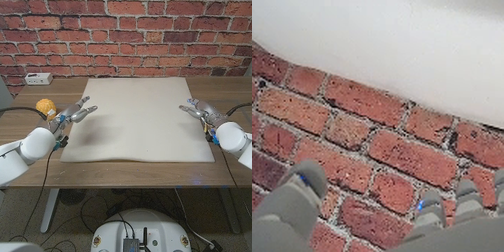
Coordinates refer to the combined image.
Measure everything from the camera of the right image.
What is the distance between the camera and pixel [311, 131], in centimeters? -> The camera is 73.8cm from pixel [311, 131].
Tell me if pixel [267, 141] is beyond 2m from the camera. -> nope
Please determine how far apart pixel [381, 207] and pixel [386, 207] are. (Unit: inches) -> Around 0.4in, point to point.
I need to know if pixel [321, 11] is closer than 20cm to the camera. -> nope
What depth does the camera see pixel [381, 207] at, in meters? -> It's roughly 0.649m from the lens.
